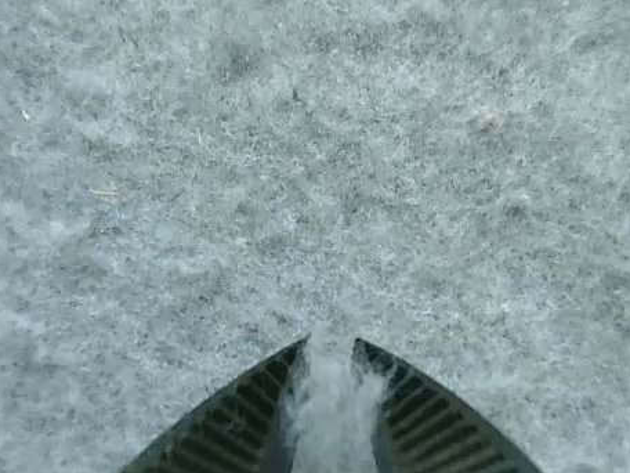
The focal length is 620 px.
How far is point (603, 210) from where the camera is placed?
13.9 centimetres

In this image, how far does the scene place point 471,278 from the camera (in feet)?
0.46

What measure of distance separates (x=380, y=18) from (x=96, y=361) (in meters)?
0.10

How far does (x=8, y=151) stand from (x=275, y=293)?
0.234 ft

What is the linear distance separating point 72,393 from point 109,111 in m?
0.07

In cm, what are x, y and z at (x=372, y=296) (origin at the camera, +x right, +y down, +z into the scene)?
(1.3, 1.4, 14.0)

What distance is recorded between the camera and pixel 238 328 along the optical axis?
14.2 centimetres

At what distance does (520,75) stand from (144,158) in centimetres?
9.0

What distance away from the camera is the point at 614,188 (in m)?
0.14

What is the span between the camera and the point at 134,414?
14.0cm

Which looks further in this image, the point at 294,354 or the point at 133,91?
the point at 133,91

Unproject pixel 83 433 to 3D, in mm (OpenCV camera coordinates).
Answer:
(-51, 44, 141)

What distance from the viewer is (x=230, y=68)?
0.15m

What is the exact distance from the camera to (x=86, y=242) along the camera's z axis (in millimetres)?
147

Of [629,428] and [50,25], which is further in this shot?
[50,25]

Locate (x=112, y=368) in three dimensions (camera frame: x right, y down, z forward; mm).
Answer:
(-45, 30, 142)

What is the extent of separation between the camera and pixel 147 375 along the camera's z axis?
142mm

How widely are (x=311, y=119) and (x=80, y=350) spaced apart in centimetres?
7.4

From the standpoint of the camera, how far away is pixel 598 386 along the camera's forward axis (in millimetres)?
133

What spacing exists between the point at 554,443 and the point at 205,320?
0.08 metres
